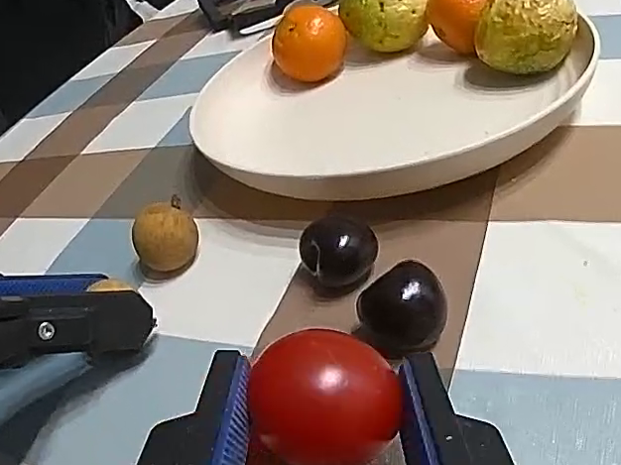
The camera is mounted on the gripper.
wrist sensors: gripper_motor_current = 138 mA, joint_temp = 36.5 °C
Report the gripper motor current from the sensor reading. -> The gripper motor current is 138 mA.
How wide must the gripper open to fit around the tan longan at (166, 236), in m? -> about 0.028 m
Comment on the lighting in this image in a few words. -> Bright indoor light with glossy highlights
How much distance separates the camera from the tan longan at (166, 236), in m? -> about 0.240 m
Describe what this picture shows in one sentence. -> A gripper holds a shiny red tomato-like item over a checked tablecloth, with small dark and tan fruits nearby and a pale plate of orange and yellow-green fruits behind.
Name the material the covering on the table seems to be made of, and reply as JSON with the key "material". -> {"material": "fabric"}
